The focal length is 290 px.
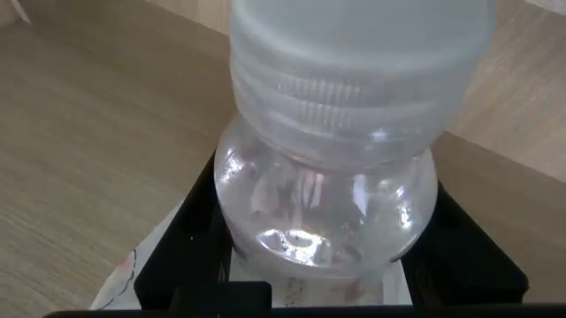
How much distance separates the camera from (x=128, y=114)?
35.0cm

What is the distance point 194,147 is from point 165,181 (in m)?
0.052

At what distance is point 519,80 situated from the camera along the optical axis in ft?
1.094

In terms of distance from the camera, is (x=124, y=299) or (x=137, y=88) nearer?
(x=124, y=299)

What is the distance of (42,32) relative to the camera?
39.4 cm

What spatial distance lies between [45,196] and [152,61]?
21.5 centimetres

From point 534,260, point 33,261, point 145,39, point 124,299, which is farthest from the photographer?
point 145,39

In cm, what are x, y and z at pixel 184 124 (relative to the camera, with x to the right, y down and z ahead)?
(-11.9, -4.1, 35.5)

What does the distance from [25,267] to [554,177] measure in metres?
0.649

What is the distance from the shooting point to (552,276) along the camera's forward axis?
0.336 metres

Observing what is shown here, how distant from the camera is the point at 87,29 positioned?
16.16 inches

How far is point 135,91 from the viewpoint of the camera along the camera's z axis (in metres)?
0.369

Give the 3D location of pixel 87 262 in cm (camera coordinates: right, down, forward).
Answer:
(-17.8, 9.7, 26.3)

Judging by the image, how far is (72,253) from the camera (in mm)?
264

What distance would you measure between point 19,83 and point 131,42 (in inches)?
5.58

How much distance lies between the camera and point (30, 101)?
0.338m

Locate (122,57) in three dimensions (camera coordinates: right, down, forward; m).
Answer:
(-0.218, -0.137, 0.393)

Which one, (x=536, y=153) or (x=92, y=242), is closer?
(x=92, y=242)

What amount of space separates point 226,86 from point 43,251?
270 millimetres

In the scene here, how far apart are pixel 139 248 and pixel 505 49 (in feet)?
1.373

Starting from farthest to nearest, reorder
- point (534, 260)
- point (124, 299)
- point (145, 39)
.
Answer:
point (145, 39), point (534, 260), point (124, 299)

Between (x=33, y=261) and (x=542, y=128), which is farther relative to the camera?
(x=542, y=128)

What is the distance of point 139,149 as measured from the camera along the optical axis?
0.328 m
